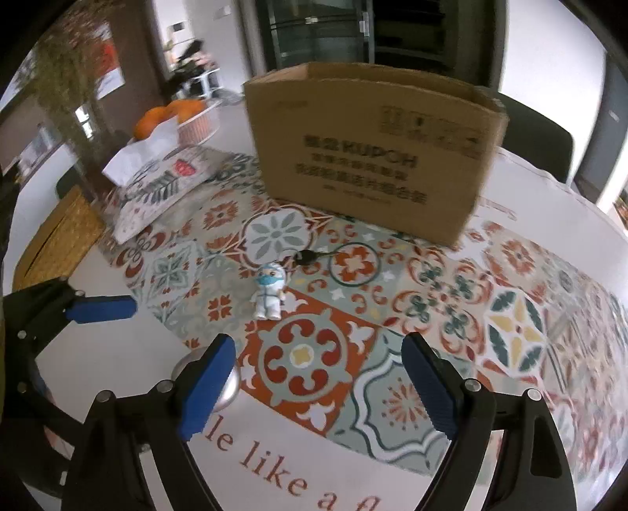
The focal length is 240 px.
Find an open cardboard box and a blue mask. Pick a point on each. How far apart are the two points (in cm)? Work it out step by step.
Open cardboard box: at (373, 157), depth ≈ 19.0 cm
Blue mask: at (267, 280), depth ≈ 19.9 cm
Gap across the image ≈ 13.8 cm
Depth gap = 19.9 − 19.0 = 0.9 cm
Total distance = √(gap across the image² + depth gap²) = √(13.8² + 0.9²) = 13.8 cm
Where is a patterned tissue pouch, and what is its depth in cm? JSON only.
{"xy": [157, 189], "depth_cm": 28.3}
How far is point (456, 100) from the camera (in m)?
0.12
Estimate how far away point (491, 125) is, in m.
0.11
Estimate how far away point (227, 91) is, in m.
1.33
